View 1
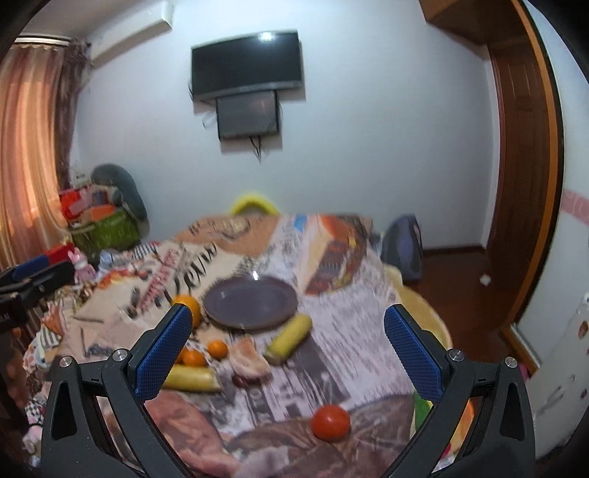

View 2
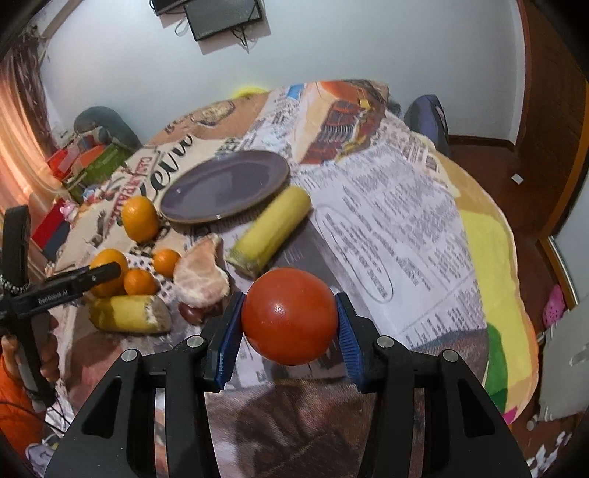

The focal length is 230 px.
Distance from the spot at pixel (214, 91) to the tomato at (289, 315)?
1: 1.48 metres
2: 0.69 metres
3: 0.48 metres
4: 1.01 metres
1
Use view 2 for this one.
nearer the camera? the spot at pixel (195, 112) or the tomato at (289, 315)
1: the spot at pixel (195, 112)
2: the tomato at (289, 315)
2
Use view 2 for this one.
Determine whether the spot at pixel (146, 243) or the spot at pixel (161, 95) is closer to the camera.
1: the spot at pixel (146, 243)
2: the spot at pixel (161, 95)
1
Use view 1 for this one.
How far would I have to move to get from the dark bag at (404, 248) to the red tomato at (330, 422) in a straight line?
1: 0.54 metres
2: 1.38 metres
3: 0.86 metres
2
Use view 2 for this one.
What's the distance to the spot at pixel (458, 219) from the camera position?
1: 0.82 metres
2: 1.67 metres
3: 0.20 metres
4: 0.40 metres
3
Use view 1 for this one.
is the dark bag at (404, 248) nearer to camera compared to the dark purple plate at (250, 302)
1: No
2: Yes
1
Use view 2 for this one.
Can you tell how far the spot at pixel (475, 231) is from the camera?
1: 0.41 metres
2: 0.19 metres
2
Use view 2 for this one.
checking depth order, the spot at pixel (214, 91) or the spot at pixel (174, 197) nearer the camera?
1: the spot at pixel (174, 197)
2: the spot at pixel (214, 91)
1
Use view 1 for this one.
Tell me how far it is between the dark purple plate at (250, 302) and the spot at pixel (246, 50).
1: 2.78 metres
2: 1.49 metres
2
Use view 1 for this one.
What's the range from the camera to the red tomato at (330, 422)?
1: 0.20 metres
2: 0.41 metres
1
